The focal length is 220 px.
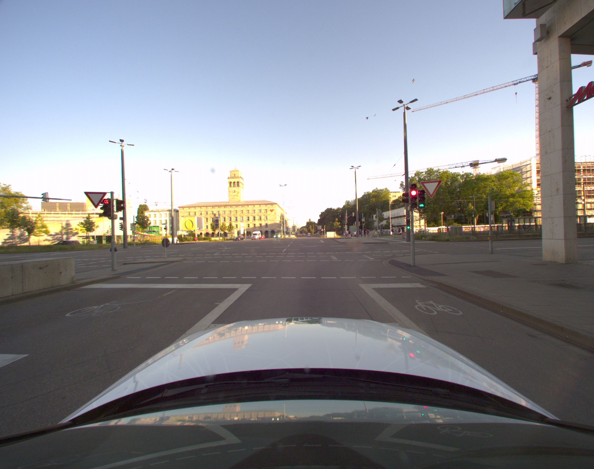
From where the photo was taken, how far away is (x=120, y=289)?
627 cm

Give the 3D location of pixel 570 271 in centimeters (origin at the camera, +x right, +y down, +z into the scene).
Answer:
(902, 127, 745)

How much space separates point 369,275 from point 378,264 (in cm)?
278

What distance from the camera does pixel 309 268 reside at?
9579 mm

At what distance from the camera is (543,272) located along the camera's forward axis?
750cm

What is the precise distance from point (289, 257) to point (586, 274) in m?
11.7

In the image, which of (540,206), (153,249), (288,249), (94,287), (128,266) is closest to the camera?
(94,287)

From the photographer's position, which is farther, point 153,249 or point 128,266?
point 153,249

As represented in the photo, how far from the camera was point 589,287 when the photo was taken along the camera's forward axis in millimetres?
5651

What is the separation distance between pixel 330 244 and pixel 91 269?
62.4 feet

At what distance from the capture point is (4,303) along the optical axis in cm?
491

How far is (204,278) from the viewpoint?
778 cm

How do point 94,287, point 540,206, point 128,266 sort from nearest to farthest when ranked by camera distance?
point 94,287
point 540,206
point 128,266

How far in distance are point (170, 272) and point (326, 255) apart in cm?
892

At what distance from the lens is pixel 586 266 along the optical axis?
816cm

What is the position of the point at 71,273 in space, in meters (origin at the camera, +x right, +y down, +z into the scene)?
(-6.84, 1.20, 6.62)

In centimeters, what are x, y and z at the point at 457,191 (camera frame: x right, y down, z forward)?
(5165, -1350, 7340)

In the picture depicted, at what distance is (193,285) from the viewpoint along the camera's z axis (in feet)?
21.8

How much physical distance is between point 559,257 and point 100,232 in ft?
269

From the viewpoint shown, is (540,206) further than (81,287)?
Yes

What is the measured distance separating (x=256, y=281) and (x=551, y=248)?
12.5 m

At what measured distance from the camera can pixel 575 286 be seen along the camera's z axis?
5841 millimetres

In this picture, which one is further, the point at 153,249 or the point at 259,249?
the point at 153,249
